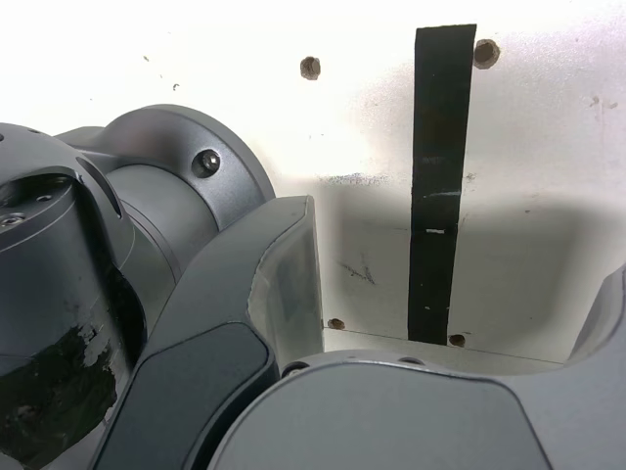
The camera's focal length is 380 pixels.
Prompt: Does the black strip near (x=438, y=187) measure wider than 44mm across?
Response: Nope

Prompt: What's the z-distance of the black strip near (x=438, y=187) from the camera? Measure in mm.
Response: 160

